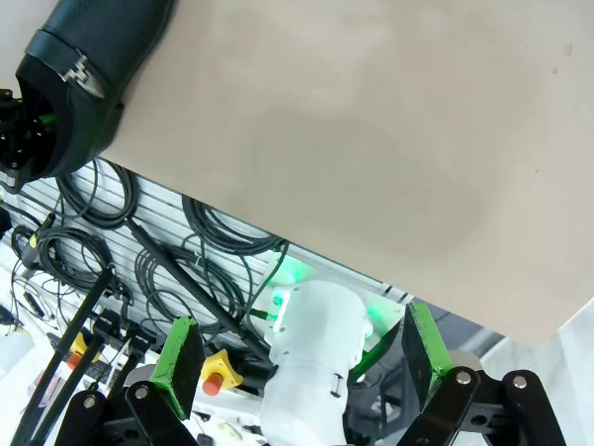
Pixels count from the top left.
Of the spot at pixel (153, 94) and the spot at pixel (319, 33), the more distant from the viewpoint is the spot at pixel (153, 94).
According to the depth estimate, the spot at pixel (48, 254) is 676 millimetres from the camera.
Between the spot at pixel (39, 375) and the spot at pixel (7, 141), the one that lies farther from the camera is the spot at pixel (39, 375).
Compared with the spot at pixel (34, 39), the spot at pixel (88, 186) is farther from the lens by 372 millimetres.
